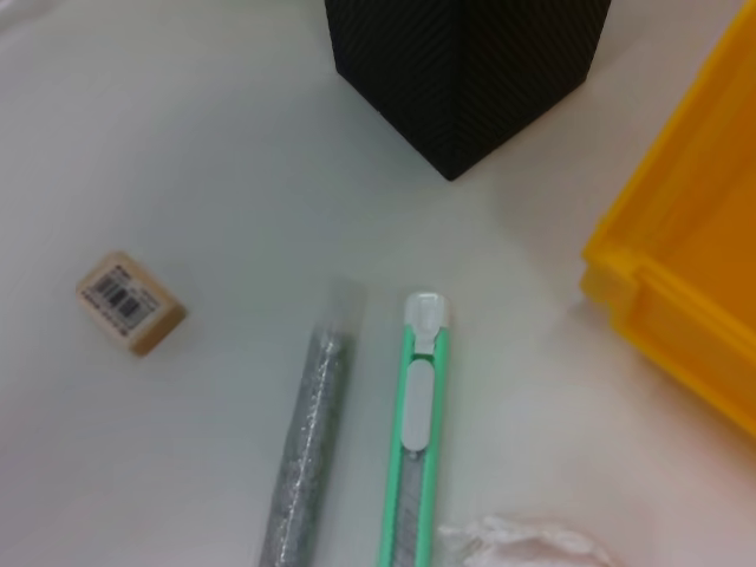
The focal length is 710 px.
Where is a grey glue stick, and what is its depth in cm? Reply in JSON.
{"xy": [305, 449], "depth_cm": 23.0}
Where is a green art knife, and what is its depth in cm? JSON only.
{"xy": [414, 443], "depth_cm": 22.0}
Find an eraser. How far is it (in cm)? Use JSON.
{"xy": [129, 302], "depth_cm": 24.6}
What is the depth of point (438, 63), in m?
0.219
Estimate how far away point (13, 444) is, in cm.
23.9
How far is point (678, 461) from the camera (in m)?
0.226
